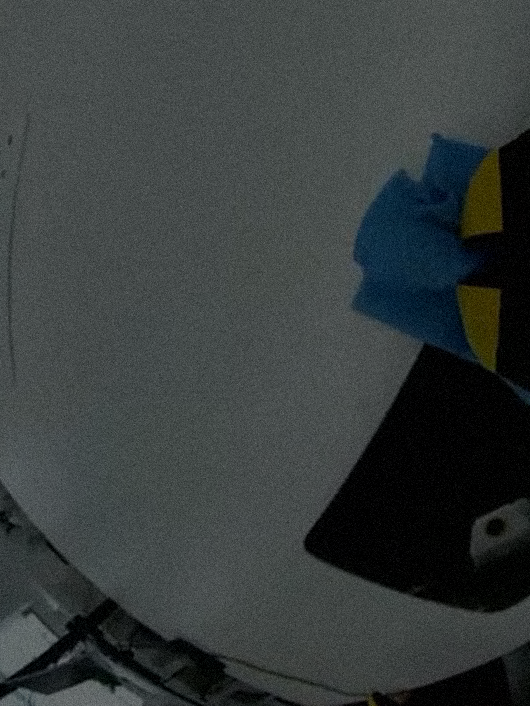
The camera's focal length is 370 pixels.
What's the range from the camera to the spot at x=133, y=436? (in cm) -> 26.2 cm
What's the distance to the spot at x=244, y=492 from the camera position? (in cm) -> 22.5 cm
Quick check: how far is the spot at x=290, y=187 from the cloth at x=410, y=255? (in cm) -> 6.9 cm
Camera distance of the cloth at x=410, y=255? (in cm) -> 10.2 cm
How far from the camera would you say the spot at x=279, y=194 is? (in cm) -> 14.9 cm
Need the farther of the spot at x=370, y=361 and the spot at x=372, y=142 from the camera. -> the spot at x=370, y=361
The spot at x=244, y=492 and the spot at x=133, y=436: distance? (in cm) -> 9.6 cm
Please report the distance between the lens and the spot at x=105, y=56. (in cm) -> 16.6 cm
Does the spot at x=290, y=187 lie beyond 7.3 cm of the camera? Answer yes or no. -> yes
